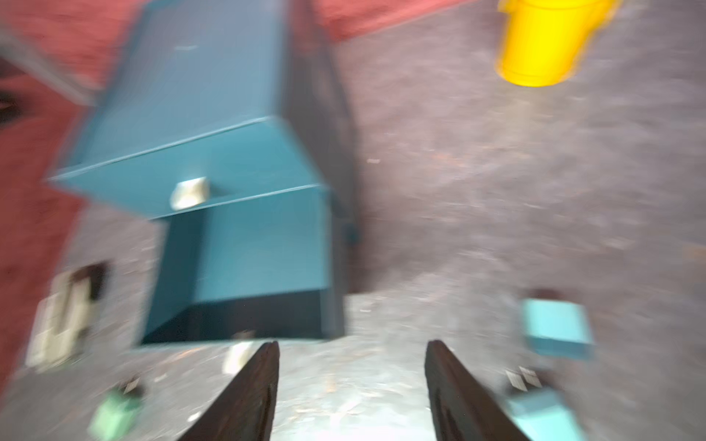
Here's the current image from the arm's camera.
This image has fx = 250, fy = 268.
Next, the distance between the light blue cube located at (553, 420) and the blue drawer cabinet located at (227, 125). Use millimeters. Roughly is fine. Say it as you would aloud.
three hundred twenty-five millimetres
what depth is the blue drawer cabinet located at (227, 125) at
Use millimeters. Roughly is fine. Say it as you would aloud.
one hundred forty-eight millimetres
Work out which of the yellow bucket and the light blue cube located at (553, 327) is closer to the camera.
the light blue cube
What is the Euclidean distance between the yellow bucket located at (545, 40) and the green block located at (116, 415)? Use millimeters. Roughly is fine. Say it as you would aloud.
six hundred ninety millimetres
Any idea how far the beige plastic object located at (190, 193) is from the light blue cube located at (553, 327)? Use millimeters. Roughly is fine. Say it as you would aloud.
three hundred twenty-eight millimetres
